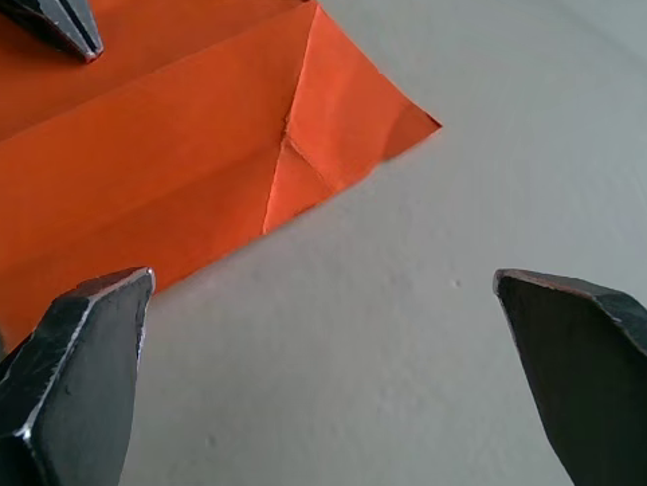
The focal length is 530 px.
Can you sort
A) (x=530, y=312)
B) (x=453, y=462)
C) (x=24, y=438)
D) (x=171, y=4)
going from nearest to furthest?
1. (x=24, y=438)
2. (x=530, y=312)
3. (x=453, y=462)
4. (x=171, y=4)

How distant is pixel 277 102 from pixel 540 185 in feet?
0.280

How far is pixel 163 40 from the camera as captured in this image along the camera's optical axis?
0.176 meters

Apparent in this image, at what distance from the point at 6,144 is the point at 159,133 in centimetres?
4.6

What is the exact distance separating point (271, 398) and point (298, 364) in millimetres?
10

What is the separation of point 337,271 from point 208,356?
4.1 centimetres

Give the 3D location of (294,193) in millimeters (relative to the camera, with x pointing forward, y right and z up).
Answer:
(156, -9, 15)

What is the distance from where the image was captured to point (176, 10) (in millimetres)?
183

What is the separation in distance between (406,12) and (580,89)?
0.212ft

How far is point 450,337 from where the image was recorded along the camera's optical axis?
0.141 m

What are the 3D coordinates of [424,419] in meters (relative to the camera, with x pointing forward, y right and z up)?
(0.130, 0.024, -0.042)

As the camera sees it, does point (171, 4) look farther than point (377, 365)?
Yes

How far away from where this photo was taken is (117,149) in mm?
155

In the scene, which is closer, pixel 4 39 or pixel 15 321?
pixel 15 321

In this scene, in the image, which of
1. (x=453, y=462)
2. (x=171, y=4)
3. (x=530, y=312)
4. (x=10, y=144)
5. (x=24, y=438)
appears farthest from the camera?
(x=171, y=4)

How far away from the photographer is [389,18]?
0.184 m

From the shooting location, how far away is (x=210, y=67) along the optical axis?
0.171 metres

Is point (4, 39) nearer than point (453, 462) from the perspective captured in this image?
No

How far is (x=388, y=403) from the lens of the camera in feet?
0.427

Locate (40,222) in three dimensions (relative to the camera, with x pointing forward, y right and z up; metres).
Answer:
(0.143, -0.080, 0.006)

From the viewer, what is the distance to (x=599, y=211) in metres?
0.158

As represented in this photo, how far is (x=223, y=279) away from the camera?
0.137 m
